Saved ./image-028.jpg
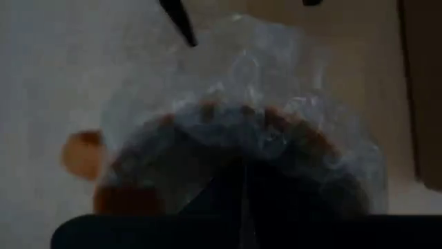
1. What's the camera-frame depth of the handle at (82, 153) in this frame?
about 16.1cm
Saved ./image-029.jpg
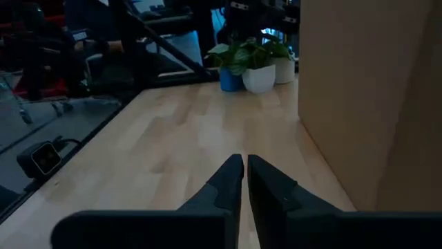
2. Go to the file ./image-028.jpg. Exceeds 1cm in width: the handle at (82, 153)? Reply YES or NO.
YES
